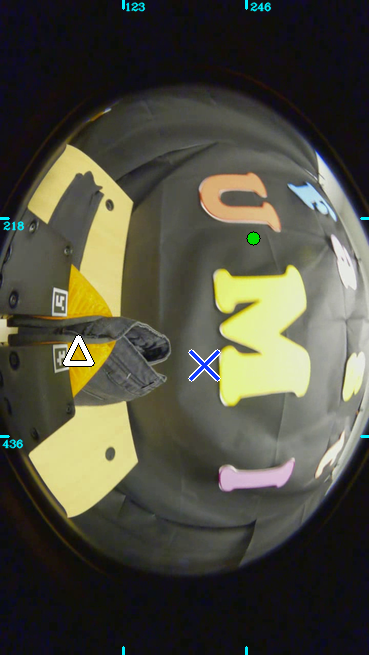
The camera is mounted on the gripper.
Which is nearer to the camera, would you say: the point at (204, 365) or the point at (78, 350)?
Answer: The point at (78, 350).
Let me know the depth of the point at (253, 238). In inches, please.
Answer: 17.4 inches.
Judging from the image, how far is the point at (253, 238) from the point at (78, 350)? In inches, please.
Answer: 23.3 inches.
